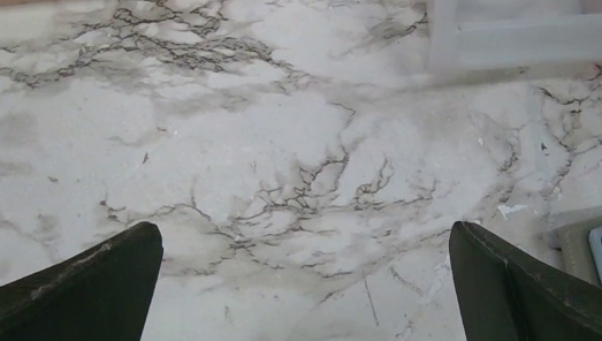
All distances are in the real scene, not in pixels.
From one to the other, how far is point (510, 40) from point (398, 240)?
0.128 m

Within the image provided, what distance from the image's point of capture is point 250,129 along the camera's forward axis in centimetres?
30.3

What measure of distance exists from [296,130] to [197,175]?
6.5cm

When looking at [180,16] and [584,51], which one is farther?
[180,16]

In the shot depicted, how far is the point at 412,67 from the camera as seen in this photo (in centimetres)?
30.4

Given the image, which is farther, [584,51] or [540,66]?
[540,66]

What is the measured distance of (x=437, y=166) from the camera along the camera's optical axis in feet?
0.974

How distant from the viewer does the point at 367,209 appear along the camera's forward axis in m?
0.295

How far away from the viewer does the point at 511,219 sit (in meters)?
0.292

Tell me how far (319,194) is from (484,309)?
0.184 meters

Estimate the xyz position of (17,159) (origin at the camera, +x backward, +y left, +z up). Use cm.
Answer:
(-30.5, 16.8, 0.7)

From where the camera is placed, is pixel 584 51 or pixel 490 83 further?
pixel 490 83

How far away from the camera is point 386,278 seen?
29.1 cm

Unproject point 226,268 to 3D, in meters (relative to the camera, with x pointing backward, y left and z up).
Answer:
(-0.294, 0.043, -0.057)

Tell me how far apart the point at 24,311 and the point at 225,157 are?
0.719 ft

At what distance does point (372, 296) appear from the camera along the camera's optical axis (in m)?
0.290

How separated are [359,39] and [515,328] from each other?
0.781 ft

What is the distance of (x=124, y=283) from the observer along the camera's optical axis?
12.4 centimetres

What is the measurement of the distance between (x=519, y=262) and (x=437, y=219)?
0.192 m

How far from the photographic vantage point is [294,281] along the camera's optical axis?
0.292 m

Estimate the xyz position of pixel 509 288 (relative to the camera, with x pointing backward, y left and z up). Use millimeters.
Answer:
(-101, -43, -25)
